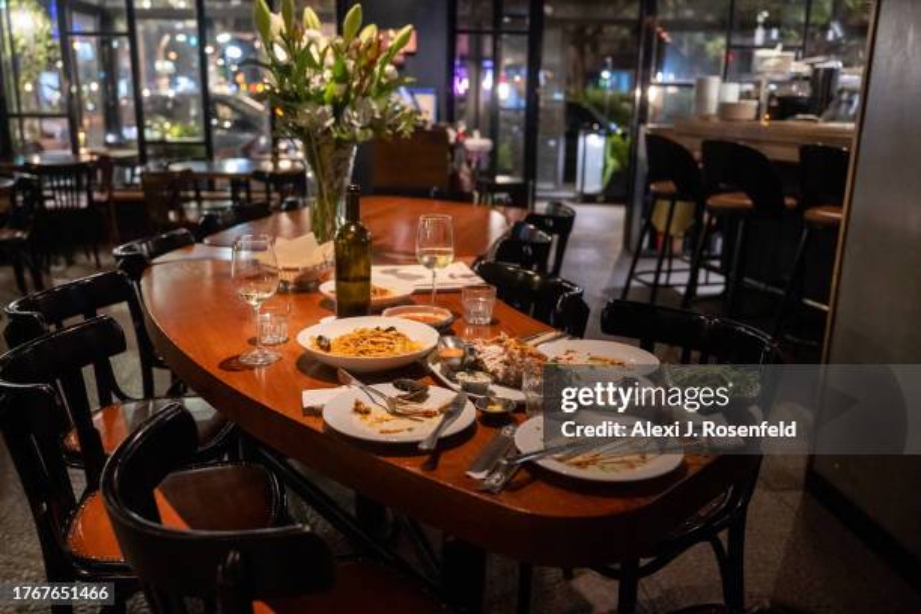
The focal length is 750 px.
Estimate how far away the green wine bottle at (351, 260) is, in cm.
175.7
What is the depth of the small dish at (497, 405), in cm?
126.7
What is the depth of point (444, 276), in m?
2.189
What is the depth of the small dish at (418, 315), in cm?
178.0
